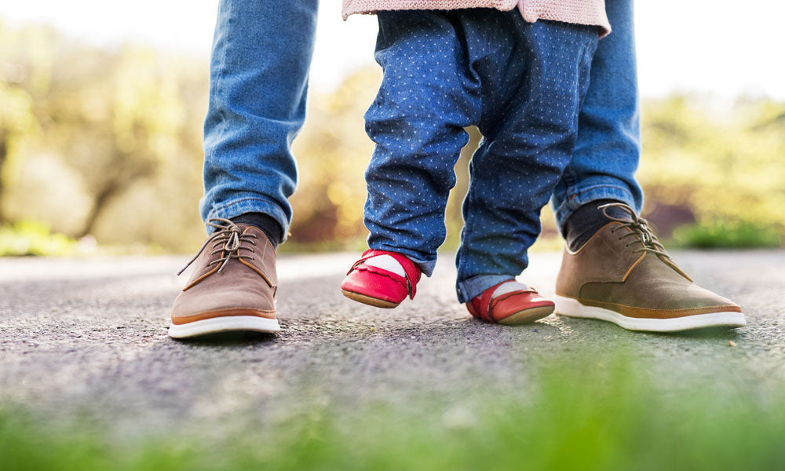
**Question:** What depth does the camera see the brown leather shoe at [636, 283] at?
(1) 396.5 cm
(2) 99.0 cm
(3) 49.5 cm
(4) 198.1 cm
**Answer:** 2

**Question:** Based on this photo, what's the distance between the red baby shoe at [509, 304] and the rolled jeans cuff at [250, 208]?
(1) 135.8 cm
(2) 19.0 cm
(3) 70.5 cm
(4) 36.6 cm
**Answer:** 4

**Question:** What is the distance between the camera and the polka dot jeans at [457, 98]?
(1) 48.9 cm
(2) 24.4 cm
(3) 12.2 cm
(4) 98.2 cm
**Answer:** 4

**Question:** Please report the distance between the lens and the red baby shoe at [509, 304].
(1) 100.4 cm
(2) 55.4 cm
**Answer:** 1

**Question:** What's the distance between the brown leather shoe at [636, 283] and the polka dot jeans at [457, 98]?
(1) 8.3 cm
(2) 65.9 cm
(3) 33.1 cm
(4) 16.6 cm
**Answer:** 3

